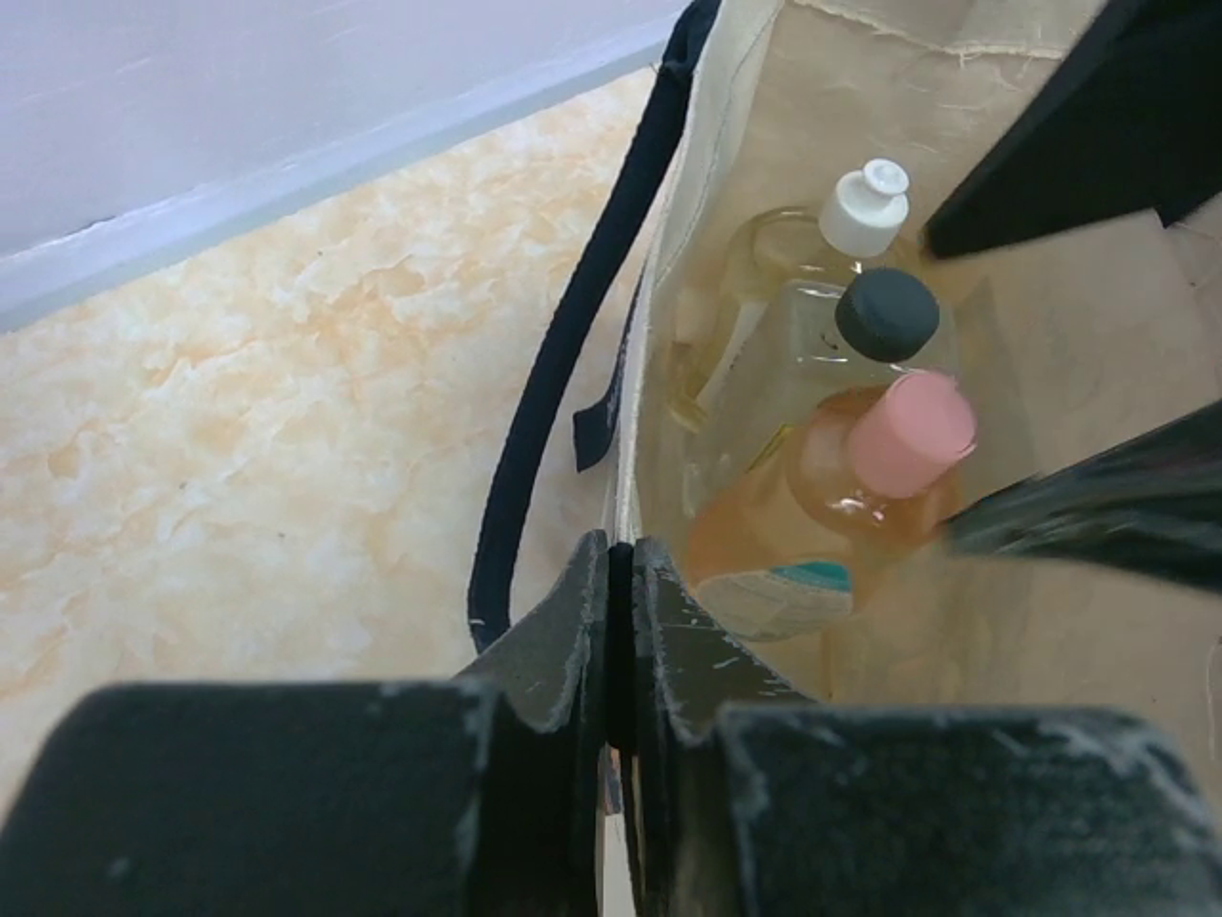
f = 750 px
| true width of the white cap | 29 mm |
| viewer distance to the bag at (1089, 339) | 259 mm |
